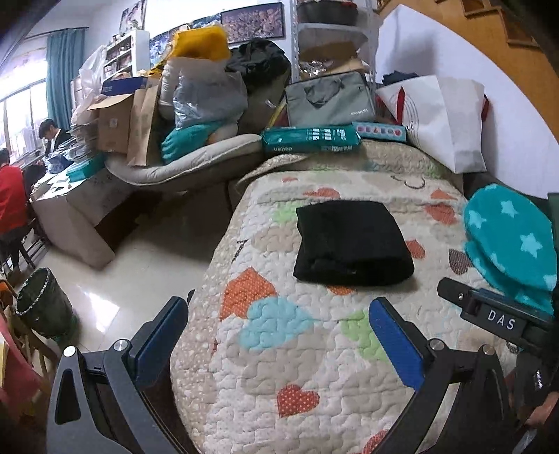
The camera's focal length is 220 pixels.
* **grey bag (x, y):** (328,100)
* **can see the white bag:** True
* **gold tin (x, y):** Gold tin not visible
* **the green box at pixel (311,140) depth value (millimetres):** 651
* **the heart-patterned quilt at pixel (290,353) z distance from camera (millimetres):** 235
